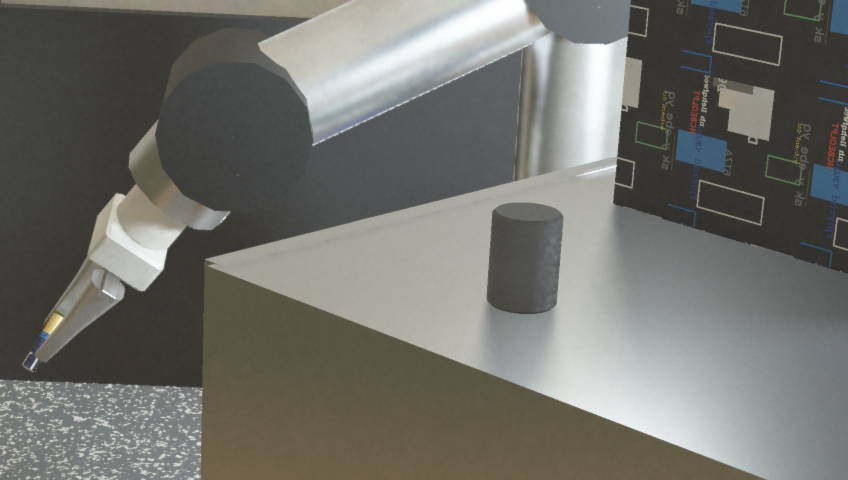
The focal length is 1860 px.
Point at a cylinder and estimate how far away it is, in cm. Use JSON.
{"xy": [524, 257], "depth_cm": 66.4}
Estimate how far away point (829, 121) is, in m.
0.730
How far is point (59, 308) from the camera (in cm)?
134.7
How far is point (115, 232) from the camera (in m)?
1.266
